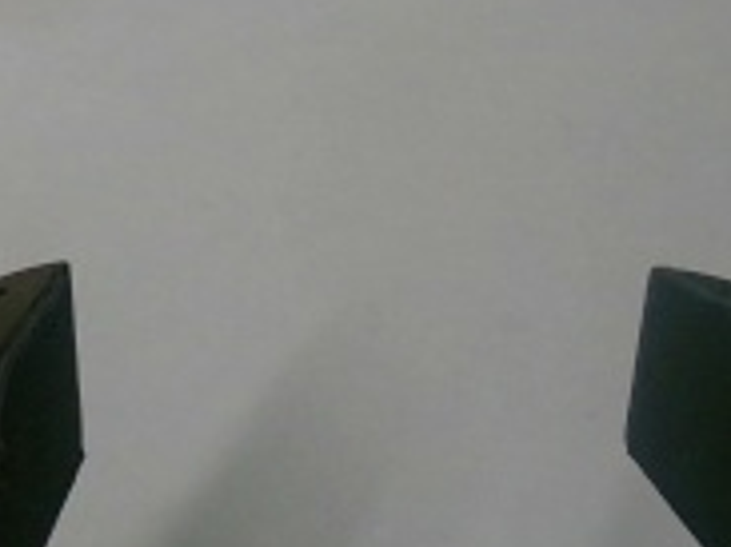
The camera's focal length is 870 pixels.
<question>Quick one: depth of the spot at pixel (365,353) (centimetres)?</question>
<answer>16.7 cm</answer>
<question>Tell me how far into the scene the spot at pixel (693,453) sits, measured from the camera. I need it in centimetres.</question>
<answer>9.5 cm</answer>
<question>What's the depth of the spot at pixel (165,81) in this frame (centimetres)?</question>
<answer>19.9 cm</answer>
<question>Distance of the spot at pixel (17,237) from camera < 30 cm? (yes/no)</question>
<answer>yes</answer>
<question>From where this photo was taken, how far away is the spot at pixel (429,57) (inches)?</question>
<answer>8.8 in</answer>
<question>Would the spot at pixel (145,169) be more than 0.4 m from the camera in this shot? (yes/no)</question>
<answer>no</answer>
